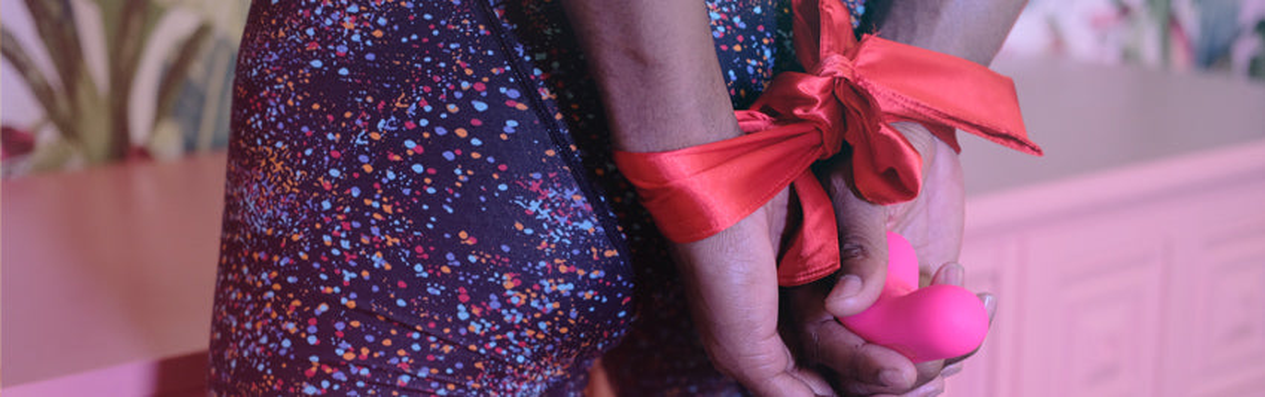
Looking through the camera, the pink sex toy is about 0.56 metres away.
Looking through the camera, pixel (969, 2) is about 0.66 metres away.
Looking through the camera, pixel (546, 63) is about 0.58 metres away.
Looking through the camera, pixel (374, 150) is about 0.56 metres away.
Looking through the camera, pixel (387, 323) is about 0.57 metres away.
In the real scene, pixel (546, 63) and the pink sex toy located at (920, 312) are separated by 0.24 metres, point to point.
